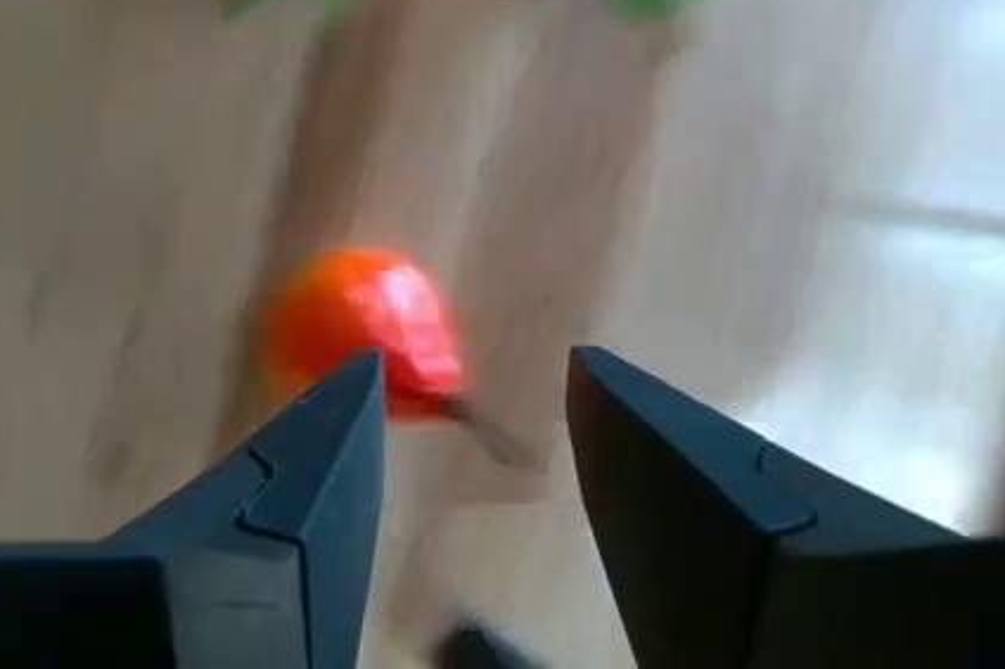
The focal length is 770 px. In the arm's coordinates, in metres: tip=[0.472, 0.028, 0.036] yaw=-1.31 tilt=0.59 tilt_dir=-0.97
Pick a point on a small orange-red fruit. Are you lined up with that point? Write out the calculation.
Small orange-red fruit: at (356, 323)
Where the gripper would land: (433, 345)
Error right in the image ≈ -0.010 m
Error up in the image ≈ 0.004 m
Image right, in the arm's axes = (cos(yaw), sin(yaw)) = (cos(-1.31), sin(-1.31)) = (0.258, -0.966)
Image up, in the arm's axes = (-sin(yaw), cos(yaw)) = (0.966, 0.258)
Move = error right * image right + error up * image up = -0.010 * (0.258, -0.966) + 0.004 * (0.966, 0.258) = (0.001, 0.011) m
New position = tip + move = (0.472, 0.028) + (0.001, 0.011) = (0.473, 0.039) m
Length of the move = sqrt(0.001^2 + 0.011^2) = 0.011 m
Lined up (within 0.02 m)? 0.011 < 0.02, so yes
